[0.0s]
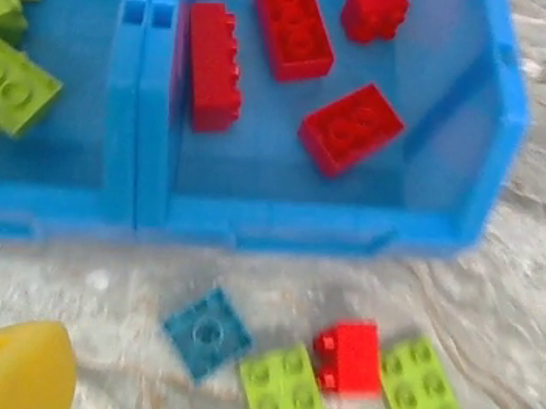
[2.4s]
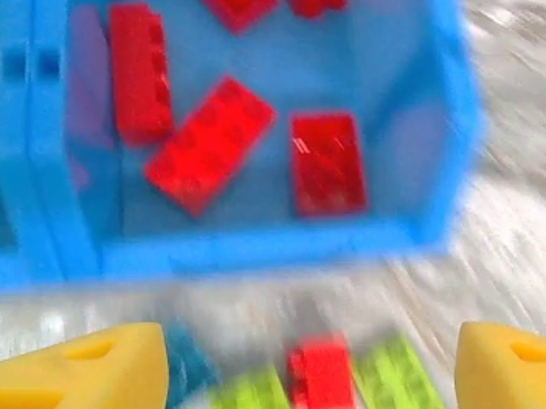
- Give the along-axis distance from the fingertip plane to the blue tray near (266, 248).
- About 131 mm
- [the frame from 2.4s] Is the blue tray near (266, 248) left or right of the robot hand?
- Left
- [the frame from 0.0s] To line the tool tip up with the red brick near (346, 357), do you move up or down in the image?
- Down
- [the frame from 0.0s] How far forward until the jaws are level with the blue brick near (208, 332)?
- About 138 mm
